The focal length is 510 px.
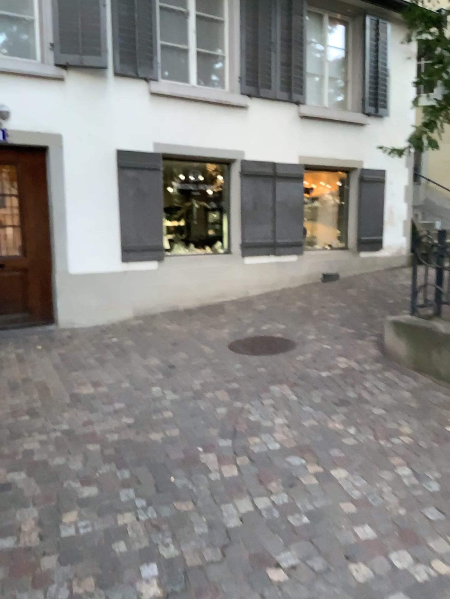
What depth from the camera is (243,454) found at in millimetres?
3145

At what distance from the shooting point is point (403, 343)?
4.58m

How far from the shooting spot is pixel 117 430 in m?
3.46

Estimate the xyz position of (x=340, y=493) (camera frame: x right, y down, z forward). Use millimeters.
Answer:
(624, 1083, 2721)

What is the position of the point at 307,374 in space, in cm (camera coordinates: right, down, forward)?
(75, 74, 455)

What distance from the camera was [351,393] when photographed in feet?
13.5

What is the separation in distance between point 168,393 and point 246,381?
0.70 m

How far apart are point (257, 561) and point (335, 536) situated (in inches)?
16.4

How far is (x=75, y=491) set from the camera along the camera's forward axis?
8.87 ft

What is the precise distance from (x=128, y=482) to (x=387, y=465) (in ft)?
4.97

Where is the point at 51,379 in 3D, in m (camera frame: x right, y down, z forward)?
(-1.56, 0.78, 4.56)

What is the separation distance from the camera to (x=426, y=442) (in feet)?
10.9

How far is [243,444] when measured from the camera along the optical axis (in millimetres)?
3268

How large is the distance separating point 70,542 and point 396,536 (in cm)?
151

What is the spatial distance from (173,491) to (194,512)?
0.74ft

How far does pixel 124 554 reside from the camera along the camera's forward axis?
2213 millimetres

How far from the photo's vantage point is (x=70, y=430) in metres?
3.47
